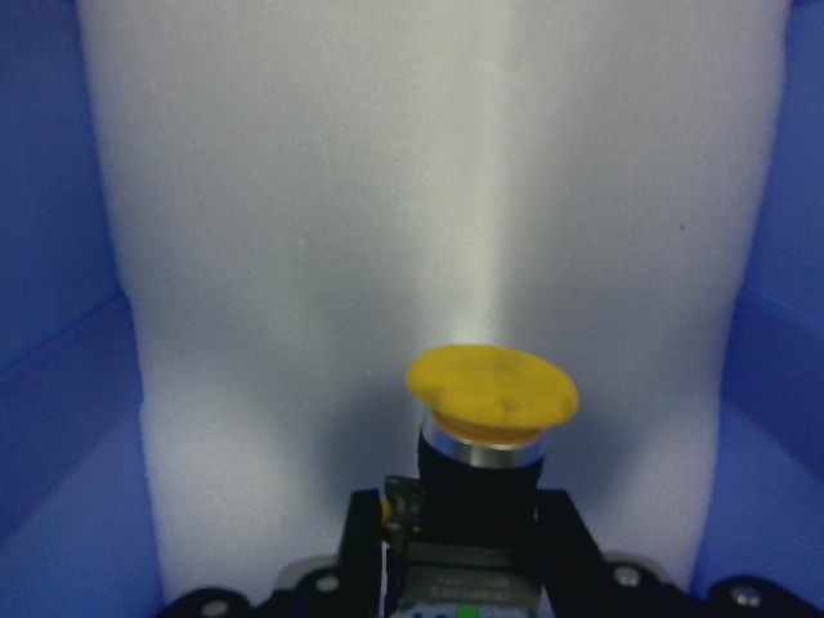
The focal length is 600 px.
Prompt: For my lab report, what is the width of the yellow button near 487,392? No need to be exact.
Response: 40 mm

Prompt: Using depth, how far is the foam near 353,187 from the yellow button near 487,392? No need to be exact.
Response: 64 mm

Prompt: camera to the yellow button near 487,392 distance pls
No need to be exact.
Response: 143 mm

